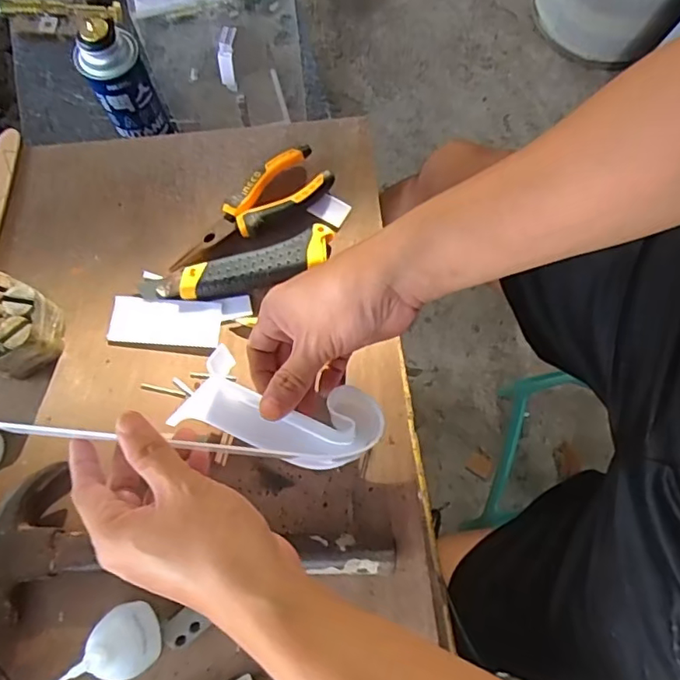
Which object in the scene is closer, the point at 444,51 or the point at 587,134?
the point at 587,134

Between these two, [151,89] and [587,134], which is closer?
[587,134]

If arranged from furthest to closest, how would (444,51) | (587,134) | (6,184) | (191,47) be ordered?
(444,51) → (191,47) → (6,184) → (587,134)

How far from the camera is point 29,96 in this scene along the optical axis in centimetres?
75.4

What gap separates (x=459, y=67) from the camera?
1.444 metres

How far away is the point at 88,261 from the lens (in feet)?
1.592

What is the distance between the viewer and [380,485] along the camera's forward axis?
0.431 metres

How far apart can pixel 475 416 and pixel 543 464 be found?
0.170 m

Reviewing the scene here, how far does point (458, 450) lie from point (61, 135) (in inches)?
36.32

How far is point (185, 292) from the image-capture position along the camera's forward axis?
18.43 inches

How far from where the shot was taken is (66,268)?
48.4 centimetres

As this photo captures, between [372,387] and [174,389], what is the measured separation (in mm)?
161

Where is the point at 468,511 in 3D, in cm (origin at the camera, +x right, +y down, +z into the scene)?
(26.8, 35.7, 115.7)

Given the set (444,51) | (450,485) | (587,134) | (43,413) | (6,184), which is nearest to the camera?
(587,134)

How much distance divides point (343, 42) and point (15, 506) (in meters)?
1.426

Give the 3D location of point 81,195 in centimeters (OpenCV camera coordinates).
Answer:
(-23.3, -13.0, 50.1)

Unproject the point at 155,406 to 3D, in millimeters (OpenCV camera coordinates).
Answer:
(-150, 54, 450)

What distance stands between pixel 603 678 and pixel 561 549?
99 millimetres

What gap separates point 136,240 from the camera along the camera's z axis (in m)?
0.490

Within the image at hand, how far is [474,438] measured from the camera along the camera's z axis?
47.19 inches

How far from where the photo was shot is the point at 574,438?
118.5 cm

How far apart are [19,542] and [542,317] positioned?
0.477 meters

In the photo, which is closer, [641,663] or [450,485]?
[641,663]
